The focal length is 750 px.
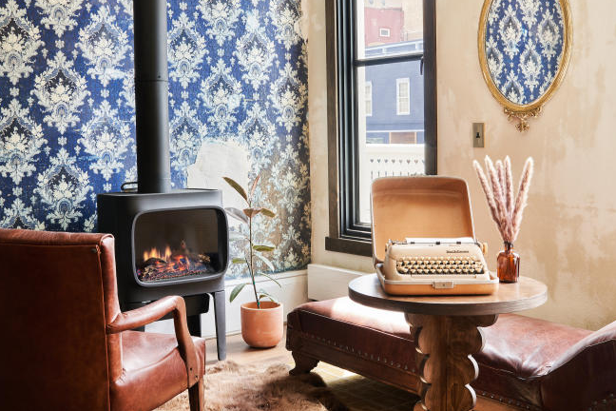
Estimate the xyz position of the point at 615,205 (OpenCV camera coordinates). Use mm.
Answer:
(1476, -4, 3642)

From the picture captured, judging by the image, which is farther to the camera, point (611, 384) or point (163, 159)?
point (163, 159)

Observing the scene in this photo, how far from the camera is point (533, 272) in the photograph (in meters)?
4.07

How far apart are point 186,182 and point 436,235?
2064mm

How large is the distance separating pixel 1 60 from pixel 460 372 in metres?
3.14

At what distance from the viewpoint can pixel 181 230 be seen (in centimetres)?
460

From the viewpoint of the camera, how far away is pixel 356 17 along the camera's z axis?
529 centimetres

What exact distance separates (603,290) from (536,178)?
663mm

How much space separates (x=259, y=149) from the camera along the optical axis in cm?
531

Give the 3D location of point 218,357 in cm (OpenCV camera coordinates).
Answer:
(-53, 90, 449)

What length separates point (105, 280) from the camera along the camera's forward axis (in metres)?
2.48

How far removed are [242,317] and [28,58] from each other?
6.68 feet

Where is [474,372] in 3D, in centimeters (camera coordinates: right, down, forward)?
(57, 57, 264)

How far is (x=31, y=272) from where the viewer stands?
8.16 ft

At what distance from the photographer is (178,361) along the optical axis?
2.87m

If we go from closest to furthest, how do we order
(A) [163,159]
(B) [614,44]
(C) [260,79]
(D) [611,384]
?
(D) [611,384], (B) [614,44], (A) [163,159], (C) [260,79]

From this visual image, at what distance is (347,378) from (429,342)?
154 centimetres

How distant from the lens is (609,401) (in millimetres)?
2581

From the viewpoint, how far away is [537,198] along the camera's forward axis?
158 inches

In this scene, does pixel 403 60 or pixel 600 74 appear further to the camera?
pixel 403 60

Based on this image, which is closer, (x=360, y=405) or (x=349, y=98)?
(x=360, y=405)

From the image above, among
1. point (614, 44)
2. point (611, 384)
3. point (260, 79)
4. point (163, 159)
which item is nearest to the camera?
point (611, 384)

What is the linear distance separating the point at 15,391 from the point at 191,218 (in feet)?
6.94
